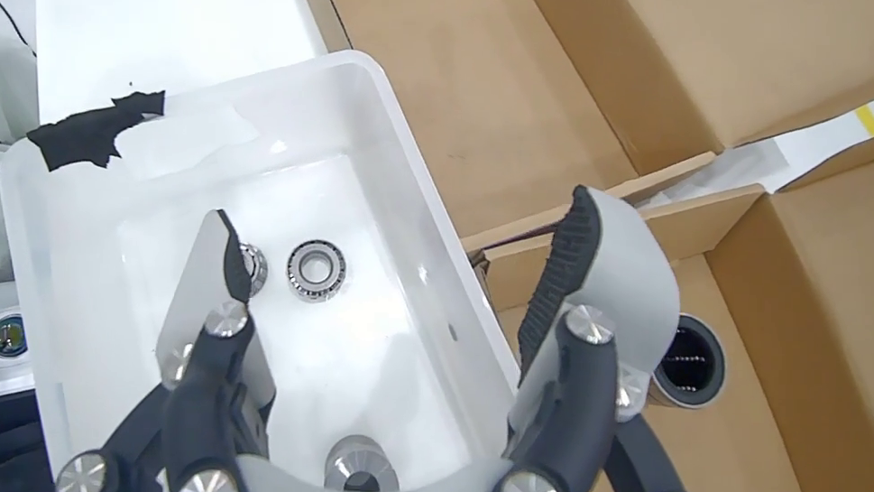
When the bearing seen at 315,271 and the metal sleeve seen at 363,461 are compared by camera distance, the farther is the bearing.
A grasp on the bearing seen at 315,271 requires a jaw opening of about 0.037m.
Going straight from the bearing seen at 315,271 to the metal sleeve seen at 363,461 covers 0.118m.
